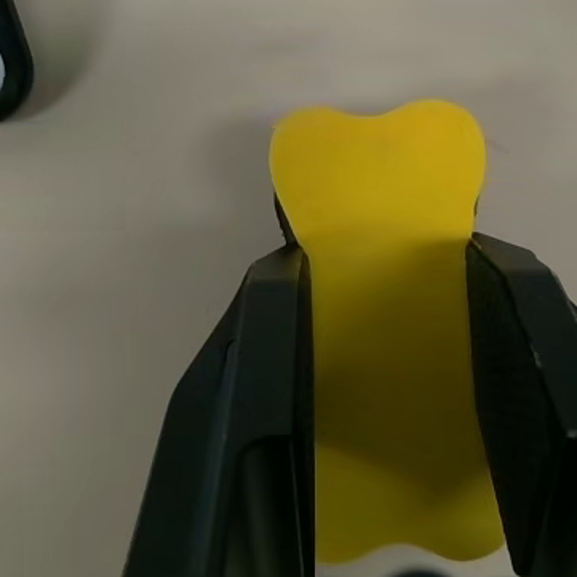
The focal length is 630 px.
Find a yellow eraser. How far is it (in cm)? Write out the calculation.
Pixel: (382, 221)
Endpoints: (375, 115), (399, 544)
Apparent size = √((399 − 375)² + (544 − 115)²) = 430 px
True size ≈ 6.1 cm
Depth = focal length × true size ÷ apparent size = 630 × 6.1 ÷ 430 = 8.9 cm
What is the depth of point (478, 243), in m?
0.088
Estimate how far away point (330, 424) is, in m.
0.088
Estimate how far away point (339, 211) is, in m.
0.093
